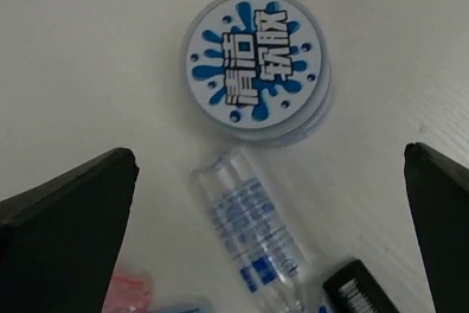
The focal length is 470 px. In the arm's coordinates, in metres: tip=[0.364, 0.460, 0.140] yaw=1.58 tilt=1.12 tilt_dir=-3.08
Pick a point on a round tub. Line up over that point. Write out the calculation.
Round tub: at (255, 68)
Spot straight below the gripper: (298, 177)
Error right in the image ≈ -0.012 m
Error up in the image ≈ 0.040 m
Image right, in the arm's axes = (cos(yaw), sin(yaw)) = (cos(1.58), sin(1.58)) = (-0.009, 1.000)
Image up, in the arm's axes = (-sin(yaw), cos(yaw)) = (-1.000, -0.009)
Move = error right * image right + error up * image up = -0.012 * (-0.009, 1.000) + 0.040 * (-1.000, -0.009) = (-0.040, -0.012) m
Target = tip + move = (0.364, 0.460) + (-0.040, -0.012) = (0.324, 0.448) m
Distance to move = sqrt((-0.040)^2 + (-0.012)^2) = 0.042 m
Lined up already (within 0.02 m)? 0.042 >= 0.02, so no
